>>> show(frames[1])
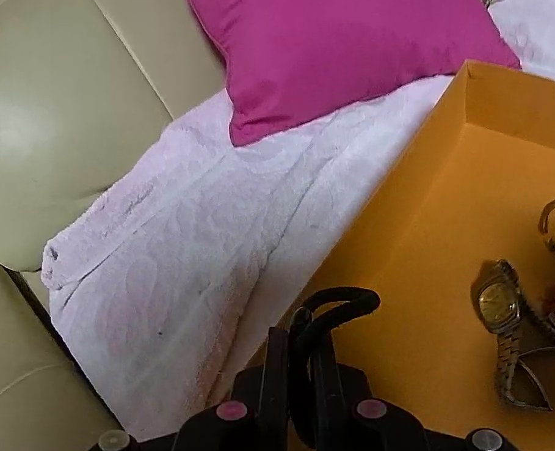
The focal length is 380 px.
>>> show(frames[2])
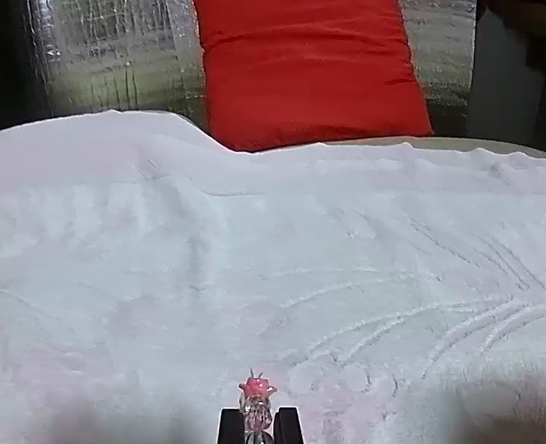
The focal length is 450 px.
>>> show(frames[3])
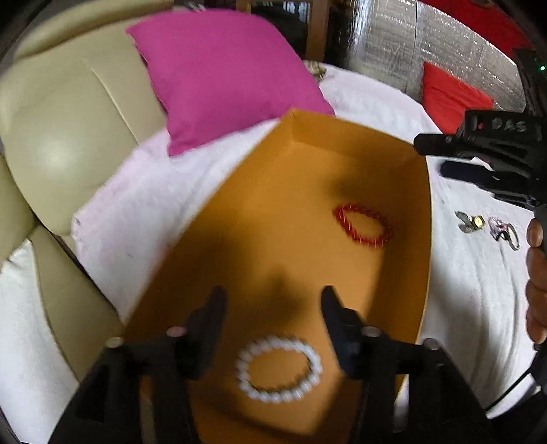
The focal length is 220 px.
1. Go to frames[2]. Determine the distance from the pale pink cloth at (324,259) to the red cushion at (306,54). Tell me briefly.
52.0 centimeters or so.
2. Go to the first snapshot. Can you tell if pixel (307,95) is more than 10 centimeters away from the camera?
yes
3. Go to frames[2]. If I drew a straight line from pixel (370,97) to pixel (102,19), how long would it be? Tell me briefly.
It comes to 58.7 centimeters.
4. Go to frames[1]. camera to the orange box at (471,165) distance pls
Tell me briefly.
I'd estimate 24.9 centimeters.
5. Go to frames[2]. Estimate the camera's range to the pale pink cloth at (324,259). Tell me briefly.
37.1 centimeters from the camera.
